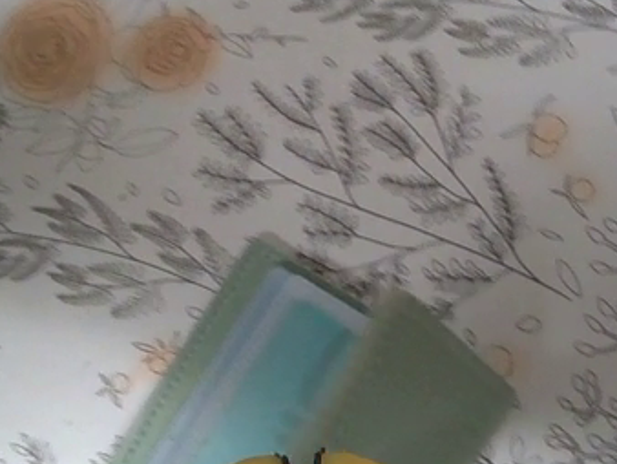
Find the distance between the spot at column 19, row 459 and the camera. Measure in m.
Answer:
Roughly 0.209 m
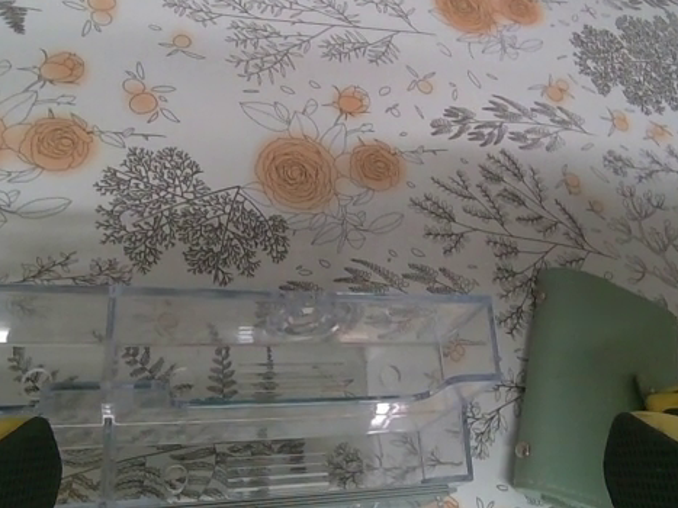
Find the distance between the spot at column 286, row 48 and the camera. Measure in m.
Answer:
Roughly 0.294 m
